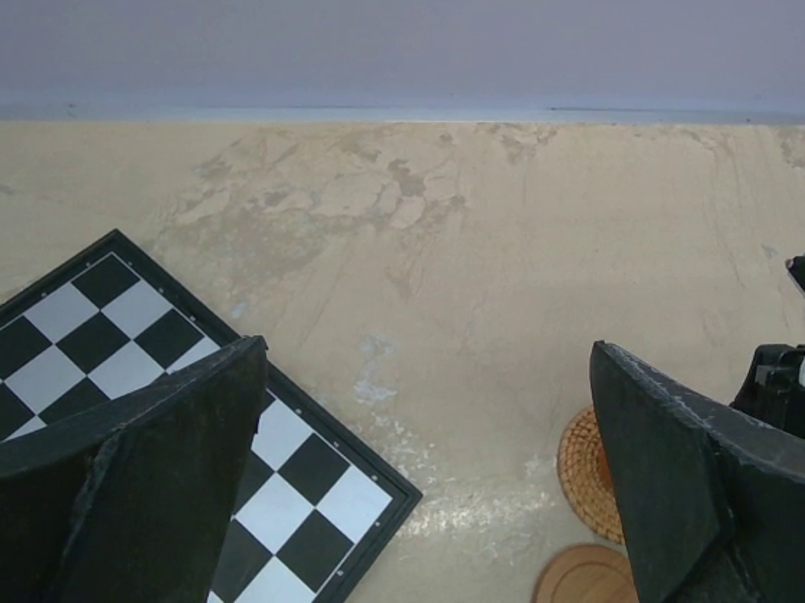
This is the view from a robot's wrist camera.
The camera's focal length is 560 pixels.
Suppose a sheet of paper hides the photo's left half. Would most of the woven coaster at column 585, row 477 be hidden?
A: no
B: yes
A
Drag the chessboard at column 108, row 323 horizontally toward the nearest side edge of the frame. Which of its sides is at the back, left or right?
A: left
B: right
B
